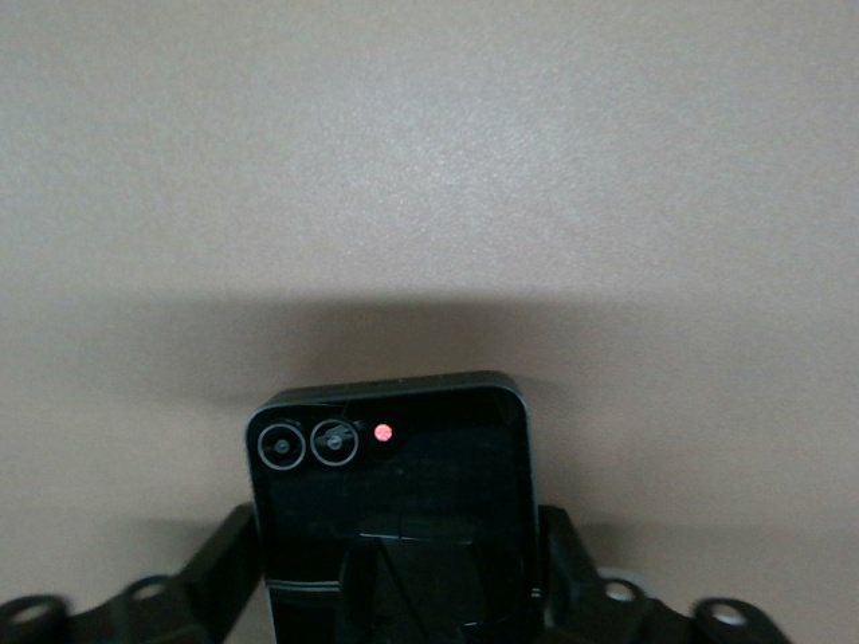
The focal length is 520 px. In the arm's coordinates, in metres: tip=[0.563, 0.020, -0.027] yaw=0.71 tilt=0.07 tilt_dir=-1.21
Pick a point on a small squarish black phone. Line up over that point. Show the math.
Small squarish black phone: at (391, 455)
Going straight down, the gripper lands at: (401, 524)
Error right in the picture ≈ 0.001 m
Error up in the picture ≈ 0.033 m
Picture right, in the arm's axes = (cos(yaw), sin(yaw)) = (cos(0.71), sin(0.71)) = (0.758, 0.652)
Picture up, in the arm's axes = (-sin(yaw), cos(yaw)) = (-0.652, 0.758)
Move = error right × picture right + error up × picture up = 0.001 × (0.758, 0.652) + 0.033 × (-0.652, 0.758) = (-0.021, 0.026) m
New position = tip + move = (0.563, 0.020) + (-0.021, 0.026) = (0.542, 0.046) m
Length of the move = √((-0.021)² + 0.026²) = 0.033 m
Lined up already (within 0.02 m)? 0.033 ≥ 0.02, so no
